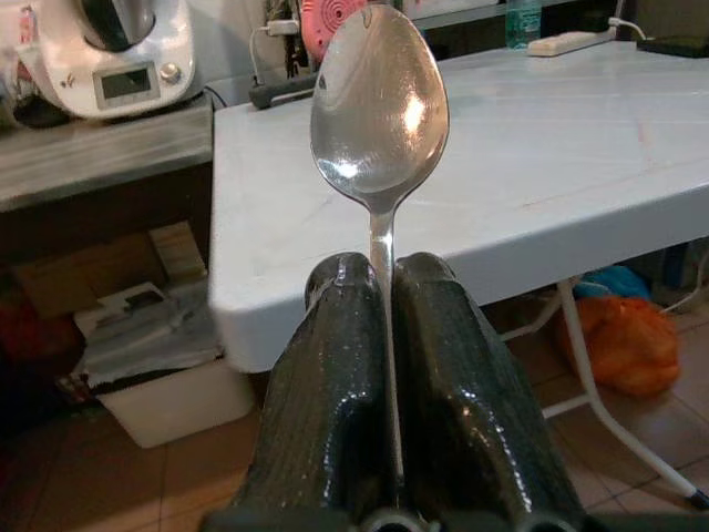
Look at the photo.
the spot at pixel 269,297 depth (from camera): 0.234 m.
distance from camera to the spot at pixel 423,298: 0.074 m.
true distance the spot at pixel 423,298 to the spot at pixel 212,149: 0.561 m.
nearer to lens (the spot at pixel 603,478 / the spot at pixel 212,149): The spot at pixel 212,149.
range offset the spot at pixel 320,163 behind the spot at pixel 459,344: 0.063 m.
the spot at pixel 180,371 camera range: 0.981 m.
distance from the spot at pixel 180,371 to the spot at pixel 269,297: 0.850 m.
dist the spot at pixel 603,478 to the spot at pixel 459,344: 0.988 m.
